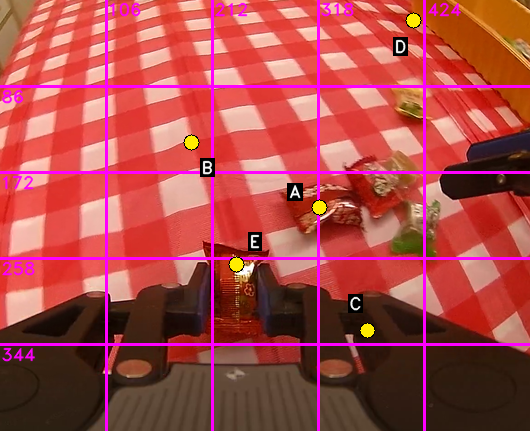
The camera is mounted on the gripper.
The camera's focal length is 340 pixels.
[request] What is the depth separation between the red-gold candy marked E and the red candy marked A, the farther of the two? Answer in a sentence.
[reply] The red candy marked A is 4.2 centimeters farther back.
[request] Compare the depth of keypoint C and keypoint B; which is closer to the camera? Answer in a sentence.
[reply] Keypoint C is the nearer one.
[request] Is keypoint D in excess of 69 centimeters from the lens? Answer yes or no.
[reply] no
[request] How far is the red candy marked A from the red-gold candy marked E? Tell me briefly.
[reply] About 6.7 centimeters, straight-line.
